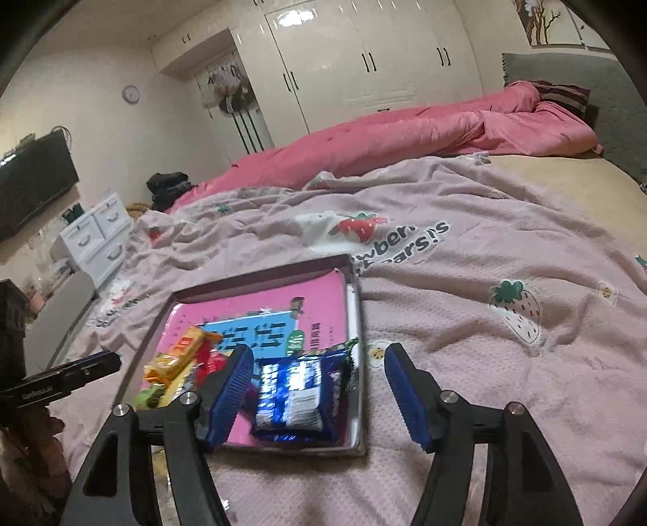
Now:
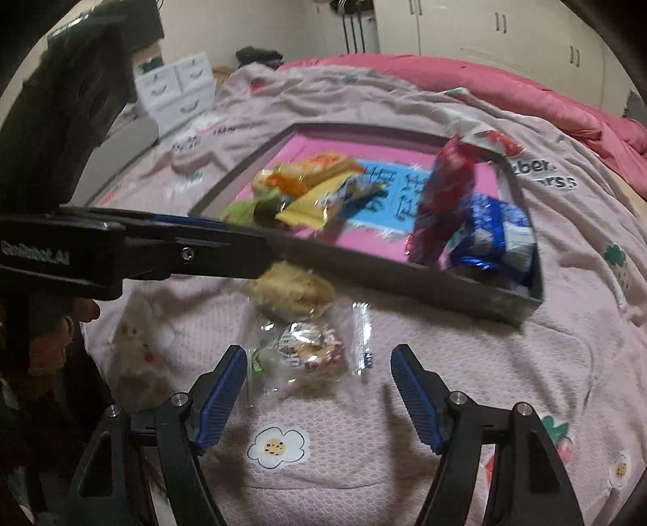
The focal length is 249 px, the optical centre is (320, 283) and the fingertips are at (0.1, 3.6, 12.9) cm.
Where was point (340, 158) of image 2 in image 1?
[195, 338]
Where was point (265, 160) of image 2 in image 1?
[155, 342]
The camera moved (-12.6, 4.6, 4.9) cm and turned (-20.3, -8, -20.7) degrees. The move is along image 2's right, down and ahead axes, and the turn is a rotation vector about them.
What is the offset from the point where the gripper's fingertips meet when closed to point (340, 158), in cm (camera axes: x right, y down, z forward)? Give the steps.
In image 1: (195, 338)
Lens distortion: too large to triangulate
Depth by eye ≈ 22.8 cm
Right of the camera ≈ 2.0 cm
Down from the camera ≈ -12.5 cm
Offset = (right, down, depth) − fingertips = (2.0, -12.5, 22.8) − (0.1, 3.6, 12.9) = (1.9, -16.1, 9.9) cm
Between the fingers? no
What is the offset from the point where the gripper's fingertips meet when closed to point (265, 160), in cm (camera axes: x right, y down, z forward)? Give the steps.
In image 1: (155, 342)
Lens distortion: too large to triangulate
Depth by eye ≈ 28.4 cm
Right of the camera ≈ -7.0 cm
Down from the camera ≈ -15.6 cm
Offset = (right, down, depth) − fingertips = (-7.0, -15.6, 28.4) − (0.1, 3.6, 12.9) = (-7.1, -19.2, 15.5) cm
Between the fingers? no
